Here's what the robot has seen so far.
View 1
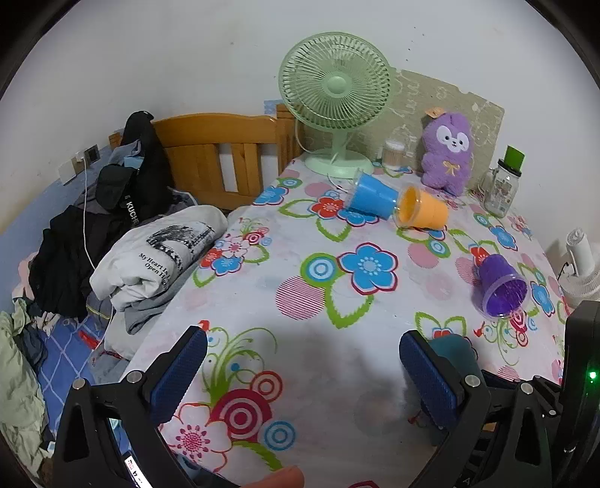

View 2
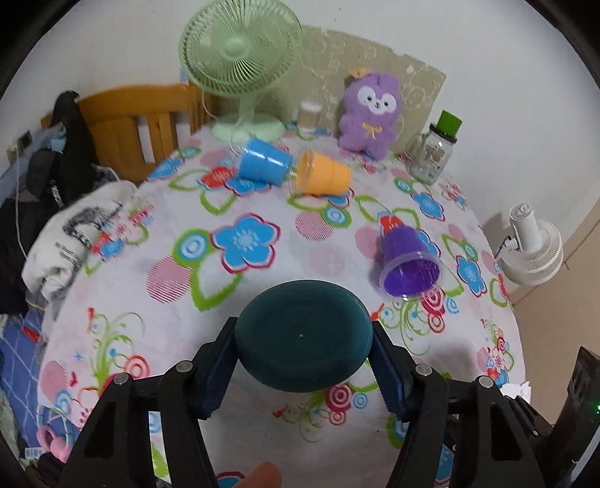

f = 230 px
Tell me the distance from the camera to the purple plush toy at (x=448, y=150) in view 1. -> About 42.3 centimeters from the camera.
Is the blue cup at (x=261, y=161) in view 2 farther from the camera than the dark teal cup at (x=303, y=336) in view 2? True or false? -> True.
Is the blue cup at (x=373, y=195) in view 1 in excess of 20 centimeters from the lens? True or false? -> True.
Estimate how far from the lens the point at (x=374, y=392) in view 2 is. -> About 19.7 centimeters from the camera.
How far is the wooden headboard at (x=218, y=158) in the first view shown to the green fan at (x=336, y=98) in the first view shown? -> Roughly 52.1 centimeters.
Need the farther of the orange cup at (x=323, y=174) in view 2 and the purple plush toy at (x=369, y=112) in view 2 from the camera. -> The purple plush toy is further away.
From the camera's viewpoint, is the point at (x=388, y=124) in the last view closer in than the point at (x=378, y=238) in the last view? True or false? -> False.
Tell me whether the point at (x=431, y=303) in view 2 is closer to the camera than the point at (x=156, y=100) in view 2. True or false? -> True.
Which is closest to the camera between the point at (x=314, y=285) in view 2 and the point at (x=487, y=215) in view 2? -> It's the point at (x=314, y=285) in view 2.
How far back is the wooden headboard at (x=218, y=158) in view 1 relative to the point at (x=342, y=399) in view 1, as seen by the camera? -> Approximately 53.1 centimeters.
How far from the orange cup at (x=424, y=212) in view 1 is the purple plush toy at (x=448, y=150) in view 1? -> Roughly 26.6 centimeters.
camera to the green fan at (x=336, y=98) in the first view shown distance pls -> Close to 33.7 centimeters.
